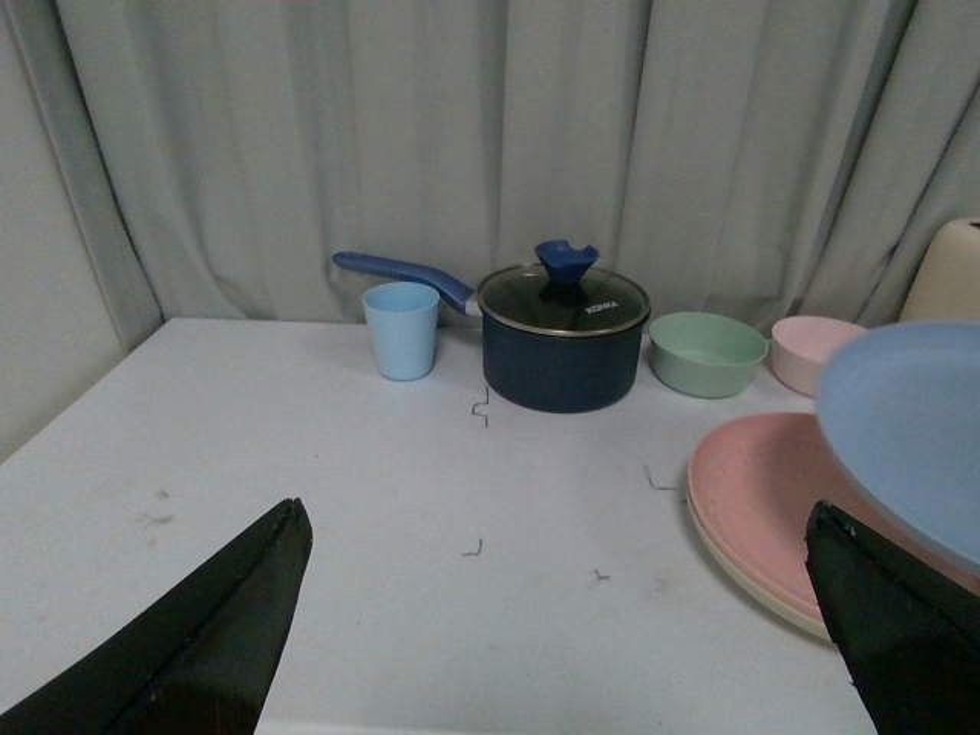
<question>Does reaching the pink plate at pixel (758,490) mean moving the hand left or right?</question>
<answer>right</answer>
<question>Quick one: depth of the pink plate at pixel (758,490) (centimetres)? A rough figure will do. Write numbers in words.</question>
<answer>forty-eight centimetres</answer>
